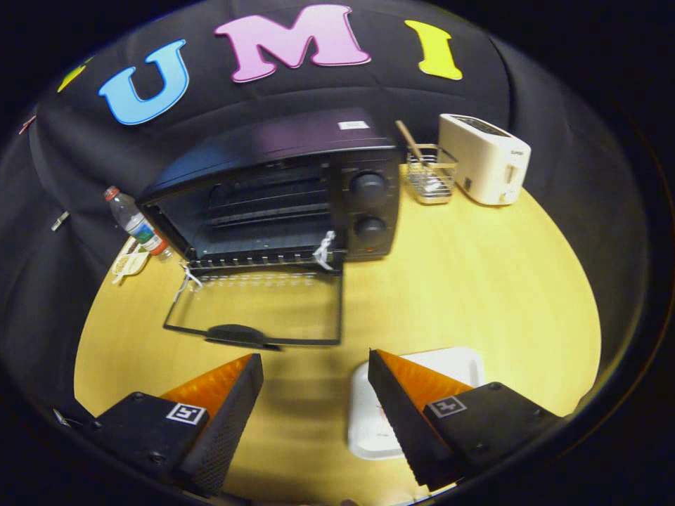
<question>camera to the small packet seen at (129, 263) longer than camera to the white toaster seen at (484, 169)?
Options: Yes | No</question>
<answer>Yes</answer>
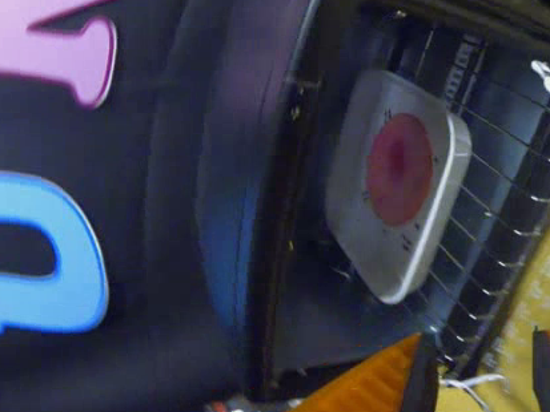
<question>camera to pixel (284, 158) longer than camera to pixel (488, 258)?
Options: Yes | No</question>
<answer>No</answer>
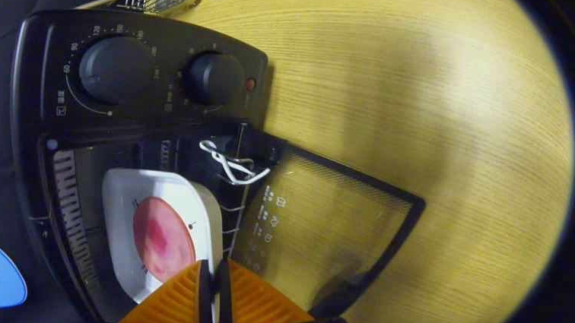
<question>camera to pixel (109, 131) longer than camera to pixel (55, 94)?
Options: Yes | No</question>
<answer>Yes</answer>
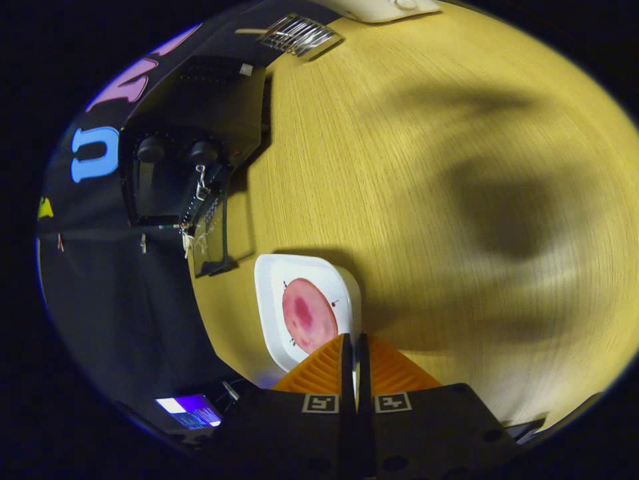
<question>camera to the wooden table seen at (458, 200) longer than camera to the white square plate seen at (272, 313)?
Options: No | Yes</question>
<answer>No</answer>
